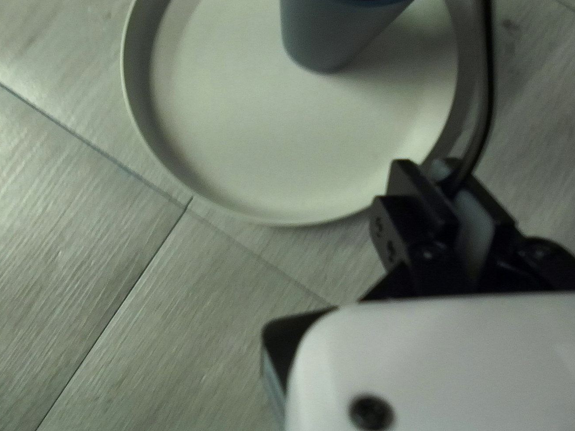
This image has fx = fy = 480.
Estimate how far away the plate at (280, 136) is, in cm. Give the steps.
Actual size ~ 24.4 cm
Opposite edges: (121, 64), (446, 120)
Apparent size = sqrt((446 - 121)**2 + (120 - 64)**2) = 330 px
Depth = focal length * actual size / apparent size = 480 * 24.4 / 330 = 35.5 cm
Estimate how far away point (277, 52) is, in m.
0.38
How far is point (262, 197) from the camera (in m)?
0.37
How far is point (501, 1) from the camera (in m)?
0.38
